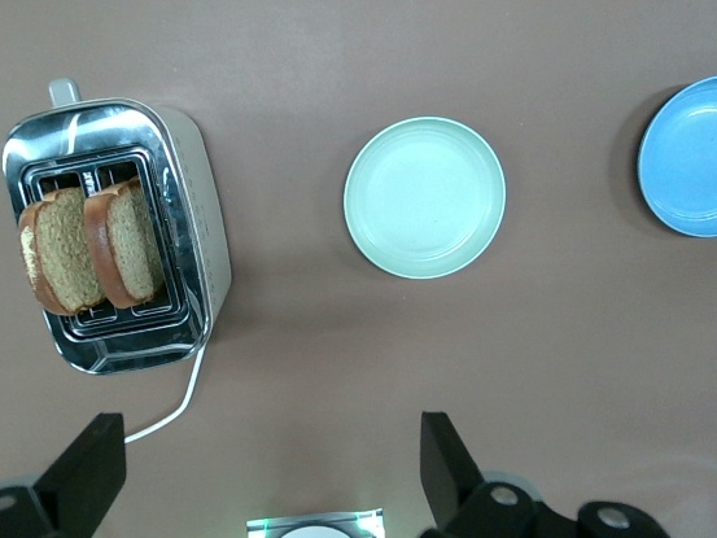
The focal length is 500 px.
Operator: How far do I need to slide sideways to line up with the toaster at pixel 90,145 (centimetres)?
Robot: left 17.6
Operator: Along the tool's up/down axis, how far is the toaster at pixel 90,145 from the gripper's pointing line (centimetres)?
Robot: up 11.3
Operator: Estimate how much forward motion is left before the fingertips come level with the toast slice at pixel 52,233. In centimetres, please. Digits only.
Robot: 25.9
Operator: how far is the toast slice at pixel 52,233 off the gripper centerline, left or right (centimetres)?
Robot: left 20.3
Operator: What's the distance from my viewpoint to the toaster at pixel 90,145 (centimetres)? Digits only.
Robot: 43.0
